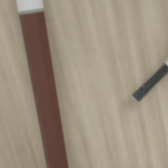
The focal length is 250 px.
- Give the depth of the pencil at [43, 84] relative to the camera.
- 3.2 inches.
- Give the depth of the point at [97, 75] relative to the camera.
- 3.5 inches.
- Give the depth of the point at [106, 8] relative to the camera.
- 3.2 inches.
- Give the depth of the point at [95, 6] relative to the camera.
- 3.2 inches.
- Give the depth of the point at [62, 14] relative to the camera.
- 3.2 inches.
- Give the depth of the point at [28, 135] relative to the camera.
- 3.7 inches.
